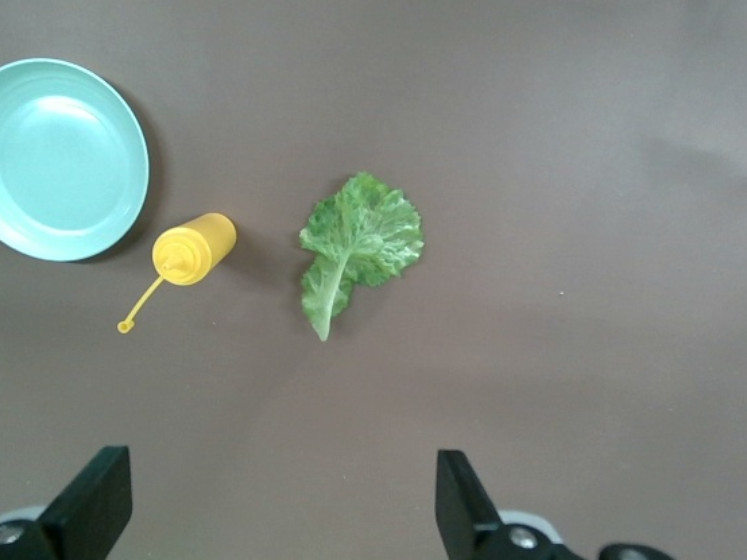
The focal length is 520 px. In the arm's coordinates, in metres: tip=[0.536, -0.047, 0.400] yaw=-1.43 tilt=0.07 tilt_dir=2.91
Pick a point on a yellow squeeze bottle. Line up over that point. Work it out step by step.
Yellow squeeze bottle: at (196, 250)
Where the gripper would land: (318, 262)
Offset right in the picture ≈ -0.093 m
Offset up in the picture ≈ 0.032 m
Picture right, in the arm's axes = (cos(yaw), sin(yaw)) = (cos(-1.43), sin(-1.43)) = (0.140, -0.990)
Picture up, in the arm's axes = (-sin(yaw), cos(yaw)) = (0.990, 0.140)
Move = offset right × picture right + offset up × picture up = -0.093 × (0.140, -0.990) + 0.032 × (0.990, 0.140) = (0.019, 0.097) m
New position = tip + move = (0.536, -0.047) + (0.019, 0.097) = (0.555, 0.050) m
Distance to move = √(0.019² + 0.097²) = 0.099 m
Lined up before the move (within 0.02 m)? 0.099 ≥ 0.02, so no
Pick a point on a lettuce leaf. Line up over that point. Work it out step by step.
Lettuce leaf: at (359, 247)
Where the gripper would land: (318, 262)
Offset right in the picture ≈ 0.042 m
Offset up in the picture ≈ 0.016 m
Picture right, in the arm's axes = (cos(yaw), sin(yaw)) = (cos(-1.43), sin(-1.43)) = (0.140, -0.990)
Picture up, in the arm's axes = (-sin(yaw), cos(yaw)) = (0.990, 0.140)
Move = offset right × picture right + offset up × picture up = 0.042 × (0.140, -0.990) + 0.016 × (0.990, 0.140) = (0.022, -0.039) m
New position = tip + move = (0.536, -0.047) + (0.022, -0.039) = (0.558, -0.086) m
Distance to move = √(0.022² + (-0.039)²) = 0.045 m
Lined up before the move (within 0.02 m)? 0.045 ≥ 0.02, so no
